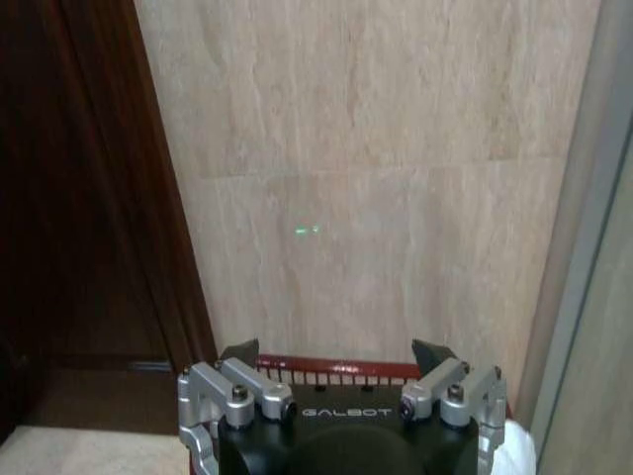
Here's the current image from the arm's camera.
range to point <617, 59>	28.0 centimetres
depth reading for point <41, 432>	91.5 centimetres
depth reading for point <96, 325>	72.6 centimetres
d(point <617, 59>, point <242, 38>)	35.4 centimetres
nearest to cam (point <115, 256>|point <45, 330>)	point <115, 256>
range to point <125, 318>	70.0 centimetres
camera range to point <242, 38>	34.9 centimetres
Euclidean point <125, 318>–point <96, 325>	8.8 centimetres
